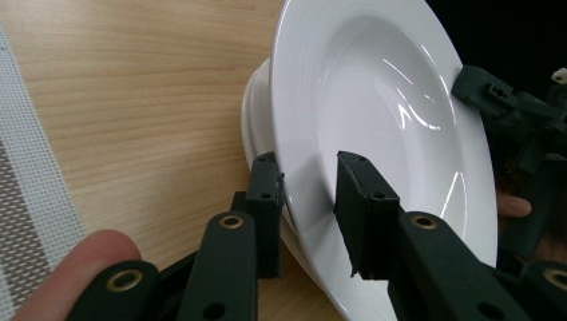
Question: How far away does the spot at pixel x=329, y=58 sit from the point where this was shot? Reply in plain English.
Answer: From the lens, the spot at pixel x=329, y=58 is about 0.164 meters away.

Question: Is the spot at pixel x=26, y=167 more distant from the camera than 0.08 meters?
Answer: yes

Question: Tell me the distance from the viewpoint to the spot at pixel x=272, y=240. Reply in plain English.
Answer: The spot at pixel x=272, y=240 is at a depth of 0.078 meters.

Question: distance from the spot at pixel x=28, y=178 to the spot at pixel x=123, y=40? Reply in plain English.
Answer: Going straight from the spot at pixel x=28, y=178 to the spot at pixel x=123, y=40 covers 0.109 meters.

Question: How much further away from here is the spot at pixel x=123, y=40 than the spot at pixel x=51, y=60? Reply in plain English.
Answer: The depth gap between the spot at pixel x=51, y=60 and the farther spot at pixel x=123, y=40 is 0.036 meters.

